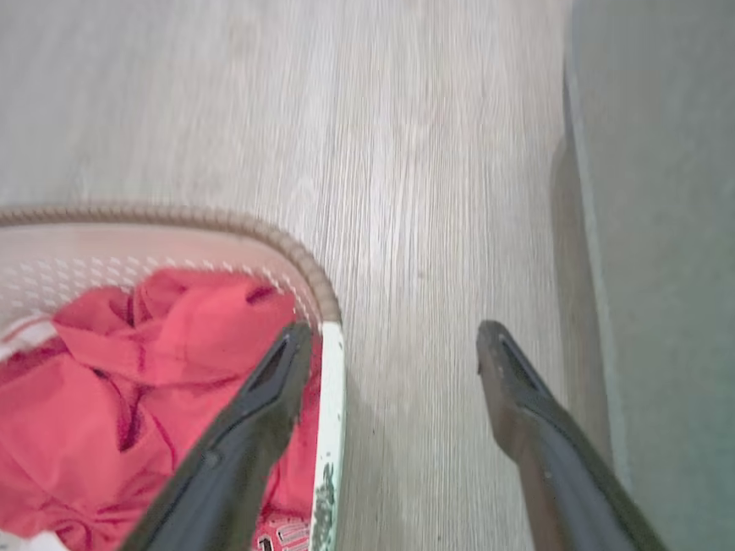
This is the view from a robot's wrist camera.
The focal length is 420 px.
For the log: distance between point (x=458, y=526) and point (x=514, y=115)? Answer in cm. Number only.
35.4

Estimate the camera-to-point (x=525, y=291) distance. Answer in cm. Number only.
34.0

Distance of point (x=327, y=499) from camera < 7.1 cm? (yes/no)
No

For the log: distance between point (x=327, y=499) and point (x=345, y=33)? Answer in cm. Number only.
44.9

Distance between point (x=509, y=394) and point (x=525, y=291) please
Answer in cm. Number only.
27.8

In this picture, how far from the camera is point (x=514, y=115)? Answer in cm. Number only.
38.9

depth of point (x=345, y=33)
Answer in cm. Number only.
44.5

